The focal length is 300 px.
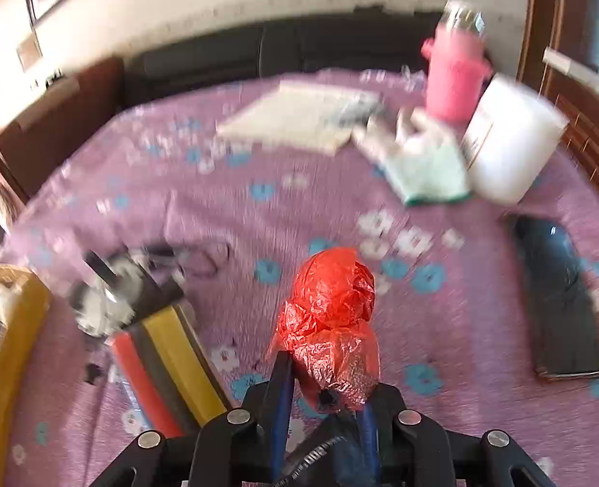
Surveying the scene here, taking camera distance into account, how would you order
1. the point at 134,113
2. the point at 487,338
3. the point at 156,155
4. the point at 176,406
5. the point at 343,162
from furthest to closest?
the point at 134,113 → the point at 156,155 → the point at 343,162 → the point at 487,338 → the point at 176,406

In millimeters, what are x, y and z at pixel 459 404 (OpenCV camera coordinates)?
(95, 93, 138)

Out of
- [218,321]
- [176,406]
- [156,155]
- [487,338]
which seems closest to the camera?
[176,406]

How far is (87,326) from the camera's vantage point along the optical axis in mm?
148

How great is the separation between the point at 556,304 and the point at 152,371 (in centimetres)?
28.2

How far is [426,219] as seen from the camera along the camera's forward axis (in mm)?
232

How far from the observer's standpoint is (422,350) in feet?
0.544

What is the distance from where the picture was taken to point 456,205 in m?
0.240

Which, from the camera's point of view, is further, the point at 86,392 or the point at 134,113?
the point at 134,113

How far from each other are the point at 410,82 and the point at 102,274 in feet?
1.775

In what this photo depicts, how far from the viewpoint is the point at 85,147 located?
50.7 centimetres

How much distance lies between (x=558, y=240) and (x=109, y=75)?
6.624ft

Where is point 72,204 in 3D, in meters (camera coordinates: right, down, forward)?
(-0.348, -0.073, 0.355)

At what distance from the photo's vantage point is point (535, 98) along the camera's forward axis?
20.4 cm

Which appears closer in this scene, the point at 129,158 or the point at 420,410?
the point at 420,410

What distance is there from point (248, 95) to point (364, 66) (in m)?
0.900

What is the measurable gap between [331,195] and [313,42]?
1.215 metres

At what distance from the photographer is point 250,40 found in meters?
1.156

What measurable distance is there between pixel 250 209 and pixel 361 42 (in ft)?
4.053

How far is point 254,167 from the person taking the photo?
1.054 ft

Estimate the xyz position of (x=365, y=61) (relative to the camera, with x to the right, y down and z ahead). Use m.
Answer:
(0.274, -0.827, 1.122)

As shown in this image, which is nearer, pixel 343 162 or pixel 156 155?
pixel 343 162

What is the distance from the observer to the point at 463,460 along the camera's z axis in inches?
2.14
